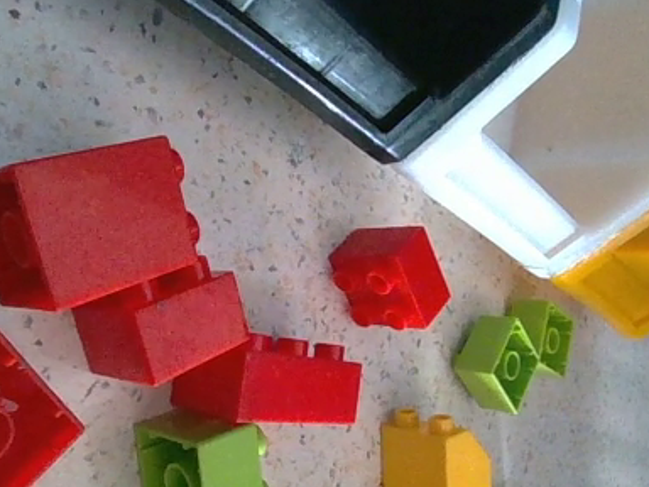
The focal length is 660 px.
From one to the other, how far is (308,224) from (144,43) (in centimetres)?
8.1

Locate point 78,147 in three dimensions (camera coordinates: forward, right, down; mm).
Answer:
(174, -65, -25)

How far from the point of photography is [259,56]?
180 millimetres

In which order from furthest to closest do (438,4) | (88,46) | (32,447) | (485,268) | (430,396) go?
(485,268) → (430,396) → (438,4) → (88,46) → (32,447)

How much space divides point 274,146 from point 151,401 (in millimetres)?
93

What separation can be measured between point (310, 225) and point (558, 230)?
0.381ft

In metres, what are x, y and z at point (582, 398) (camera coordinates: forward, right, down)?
(0.400, 0.159, 0.095)

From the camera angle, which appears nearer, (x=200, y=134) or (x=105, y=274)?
(x=105, y=274)

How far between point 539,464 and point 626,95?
0.198m

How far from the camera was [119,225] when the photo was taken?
0.484ft

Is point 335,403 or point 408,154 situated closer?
point 335,403

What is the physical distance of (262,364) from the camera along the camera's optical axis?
0.176 m

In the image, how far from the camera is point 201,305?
163 mm

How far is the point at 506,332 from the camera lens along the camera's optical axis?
0.946 ft

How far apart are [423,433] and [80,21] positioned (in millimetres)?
180

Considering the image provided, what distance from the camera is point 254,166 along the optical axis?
0.217m

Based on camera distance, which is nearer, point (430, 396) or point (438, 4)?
point (438, 4)

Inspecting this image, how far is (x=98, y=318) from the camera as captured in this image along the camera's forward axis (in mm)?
162

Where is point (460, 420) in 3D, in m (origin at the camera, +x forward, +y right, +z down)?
(0.302, 0.063, 0.082)

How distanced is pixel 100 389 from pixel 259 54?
3.93 inches

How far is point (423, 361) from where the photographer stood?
0.925 feet

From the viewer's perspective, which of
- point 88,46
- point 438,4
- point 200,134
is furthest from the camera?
point 438,4

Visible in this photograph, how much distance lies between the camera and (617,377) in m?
0.440
